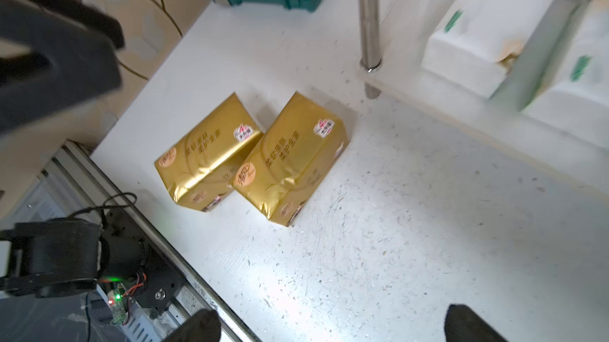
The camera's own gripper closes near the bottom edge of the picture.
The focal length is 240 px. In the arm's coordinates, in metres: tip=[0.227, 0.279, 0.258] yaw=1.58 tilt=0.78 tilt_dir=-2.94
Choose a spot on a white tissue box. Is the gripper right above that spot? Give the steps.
White tissue box: pixel (597, 96)
Spot straight below the gripper: (361, 282)
Error right in the picture ~ 0.225 m
Error up in the picture ~ 0.159 m
Picture right, in the arm's axes = (cos(yaw), sin(yaw)) = (cos(1.58), sin(1.58)) = (-0.009, 1.000)
Picture up, in the arm's axes = (-sin(yaw), cos(yaw)) = (-1.000, -0.009)
Move = error right * picture right + error up * picture up = 0.225 * (-0.009, 1.000) + 0.159 * (-1.000, -0.009) = (-0.161, 0.224) m
Target = tip + move = (0.227, 0.279) + (-0.161, 0.224) = (0.066, 0.503) m
Length of the move = sqrt((-0.161)**2 + 0.224**2) = 0.276 m
Lined up (within 0.02 m)? 0.276 >= 0.02, so no
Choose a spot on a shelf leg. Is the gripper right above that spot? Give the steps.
Shelf leg: pixel (369, 0)
Spot straight below the gripper: (361, 282)
Error right in the picture ~ 0.027 m
Error up in the picture ~ 0.258 m
Picture right, in the arm's axes = (cos(yaw), sin(yaw)) = (cos(1.58), sin(1.58)) = (-0.009, 1.000)
Picture up, in the arm's axes = (-sin(yaw), cos(yaw)) = (-1.000, -0.009)
Move = error right * picture right + error up * picture up = 0.027 * (-0.009, 1.000) + 0.258 * (-1.000, -0.009) = (-0.258, 0.025) m
Target = tip + move = (0.227, 0.279) + (-0.258, 0.025) = (-0.031, 0.304) m
Length of the move = sqrt((-0.258)**2 + 0.025**2) = 0.259 m
Lined up (within 0.02 m)? 0.259 >= 0.02, so no
